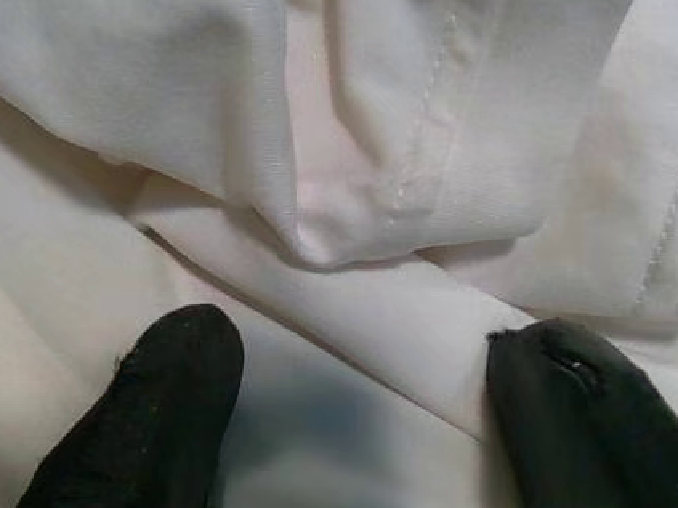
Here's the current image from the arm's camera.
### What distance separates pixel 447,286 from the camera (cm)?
10.9 centimeters

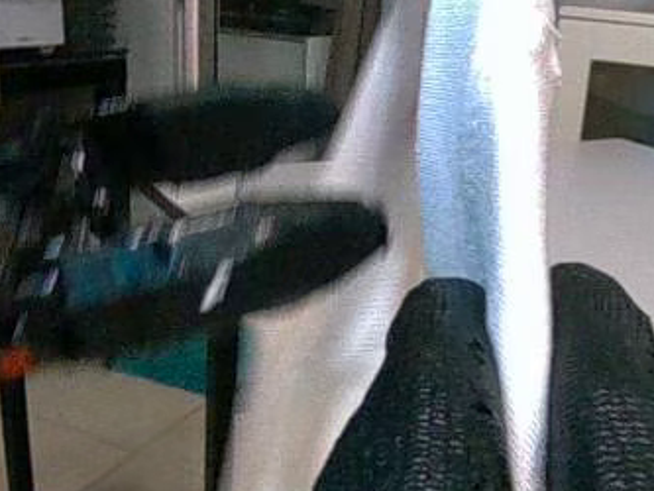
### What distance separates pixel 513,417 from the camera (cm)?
7.0 centimeters

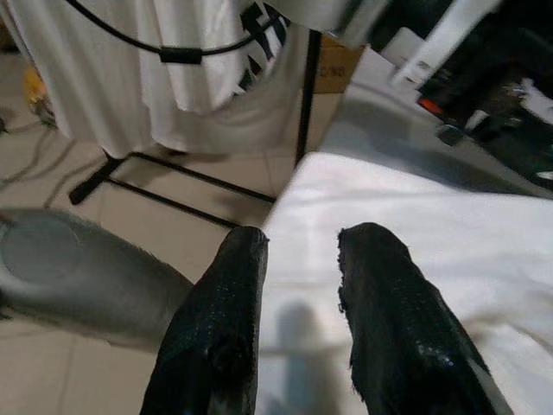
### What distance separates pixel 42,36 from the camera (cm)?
57.9 centimeters

